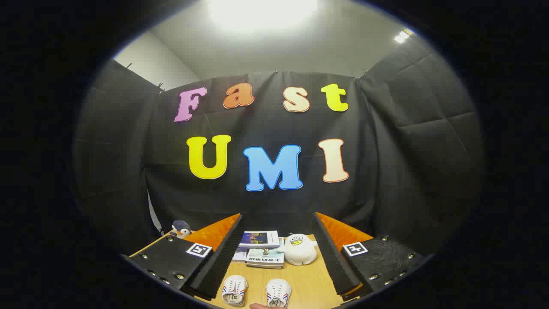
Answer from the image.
> Find a small penguin plush. Give the pixel, then the depth in meters.
(181, 228), 0.479 m
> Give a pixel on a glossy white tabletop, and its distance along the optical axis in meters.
not found
> Estimate how far point (233, 175) lies from point (392, 214) in the physical scene.
1.037 m
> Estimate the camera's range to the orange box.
no orange box in this image
